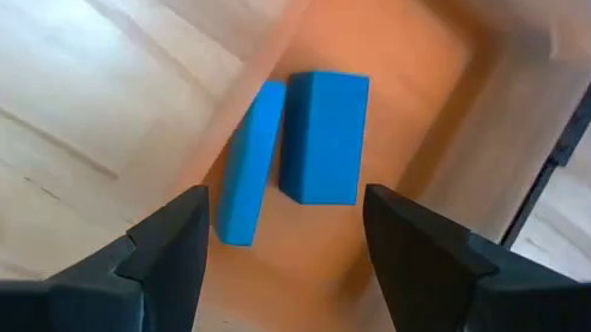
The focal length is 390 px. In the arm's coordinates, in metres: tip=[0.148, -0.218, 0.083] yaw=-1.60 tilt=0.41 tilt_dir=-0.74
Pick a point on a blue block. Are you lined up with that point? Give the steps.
Blue block: at (326, 103)
Spot straight below the gripper: (225, 168)
Error right in the picture ≈ 0.041 m
Error up in the picture ≈ 0.029 m
Picture right, in the arm's axes = (cos(yaw), sin(yaw)) = (cos(-1.60), sin(-1.60)) = (-0.029, -1.000)
Picture up, in the arm's axes = (-sin(yaw), cos(yaw)) = (1.000, -0.029)
Move = error right * picture right + error up * picture up = 0.041 * (-0.029, -1.000) + 0.029 * (1.000, -0.029) = (0.028, -0.042) m
New position = tip + move = (0.148, -0.218) + (0.028, -0.042) = (0.176, -0.260) m
Length of the move = sqrt(0.028^2 + (-0.042)^2) = 0.050 m
Lined up (within 0.02 m)? 0.050 >= 0.02, so no
